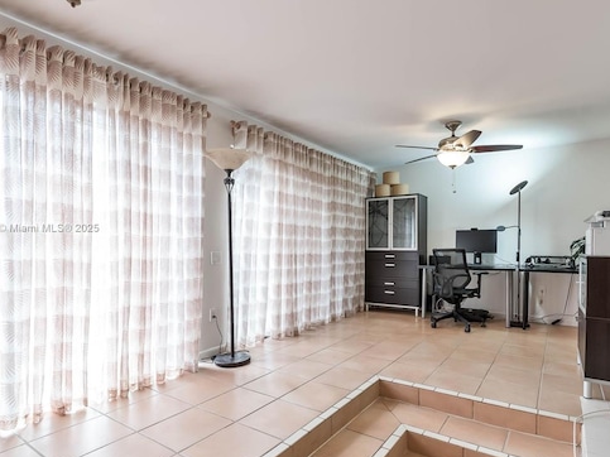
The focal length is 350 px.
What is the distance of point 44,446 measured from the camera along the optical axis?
6.57 ft

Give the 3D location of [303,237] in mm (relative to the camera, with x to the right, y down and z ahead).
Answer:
(8, 117, 4290)

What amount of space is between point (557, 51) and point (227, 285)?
329 cm

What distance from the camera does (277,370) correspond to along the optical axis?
117 inches

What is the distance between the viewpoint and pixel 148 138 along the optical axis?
9.15 feet

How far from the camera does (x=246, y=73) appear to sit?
2.77 metres

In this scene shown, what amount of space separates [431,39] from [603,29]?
3.32 feet

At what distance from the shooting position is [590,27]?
1.89m

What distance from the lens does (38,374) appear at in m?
2.24

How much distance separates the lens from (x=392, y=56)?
7.76 ft

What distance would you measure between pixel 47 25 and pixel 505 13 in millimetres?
2722

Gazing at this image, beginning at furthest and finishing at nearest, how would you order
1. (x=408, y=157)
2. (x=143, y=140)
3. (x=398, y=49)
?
(x=408, y=157) → (x=143, y=140) → (x=398, y=49)

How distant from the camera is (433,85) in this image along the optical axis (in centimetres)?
277

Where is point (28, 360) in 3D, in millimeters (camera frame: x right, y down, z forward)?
(-1602, 775, 2219)

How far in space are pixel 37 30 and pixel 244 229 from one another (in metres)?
2.06

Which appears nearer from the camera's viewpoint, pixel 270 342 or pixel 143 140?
pixel 143 140

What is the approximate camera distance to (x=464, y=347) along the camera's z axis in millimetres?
3416

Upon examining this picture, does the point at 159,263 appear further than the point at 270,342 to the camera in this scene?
No

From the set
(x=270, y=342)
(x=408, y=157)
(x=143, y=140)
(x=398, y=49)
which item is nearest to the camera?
(x=398, y=49)

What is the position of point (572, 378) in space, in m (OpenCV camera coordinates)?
(2.14, 1.20, 2.55)

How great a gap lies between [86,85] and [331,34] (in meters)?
1.68

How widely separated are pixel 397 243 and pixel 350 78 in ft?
10.1

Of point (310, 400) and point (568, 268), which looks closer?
point (310, 400)
